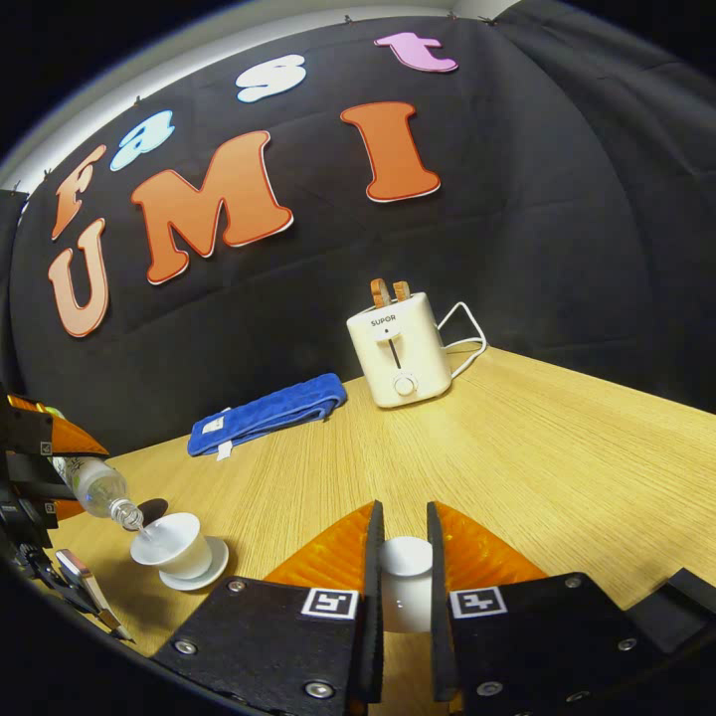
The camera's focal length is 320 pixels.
[INFO] camera proximity the white lid vs the light wooden table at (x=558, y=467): The white lid
[INFO] est. distance the light wooden table to the toaster at (x=400, y=348): 28.5 cm
[INFO] the toaster span across: 12.3 cm
